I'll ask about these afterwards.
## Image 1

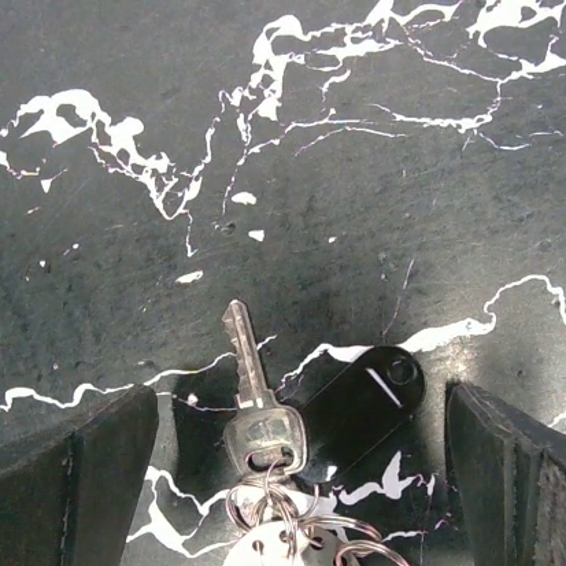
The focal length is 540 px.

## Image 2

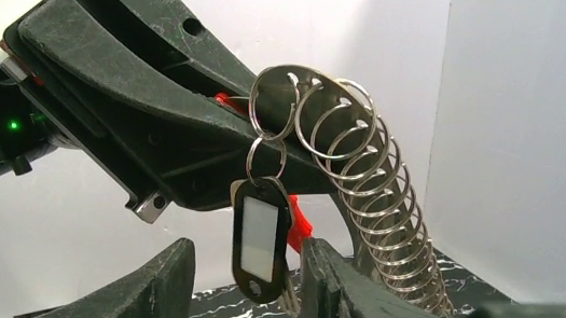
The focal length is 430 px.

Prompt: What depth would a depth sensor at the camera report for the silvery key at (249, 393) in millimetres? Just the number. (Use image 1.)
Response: 159

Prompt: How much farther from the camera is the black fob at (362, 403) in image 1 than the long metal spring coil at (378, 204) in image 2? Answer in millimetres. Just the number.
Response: 20

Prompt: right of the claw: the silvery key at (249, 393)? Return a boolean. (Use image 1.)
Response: false

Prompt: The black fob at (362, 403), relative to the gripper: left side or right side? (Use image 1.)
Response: right

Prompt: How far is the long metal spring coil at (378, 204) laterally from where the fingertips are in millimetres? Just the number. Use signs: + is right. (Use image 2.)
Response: 42

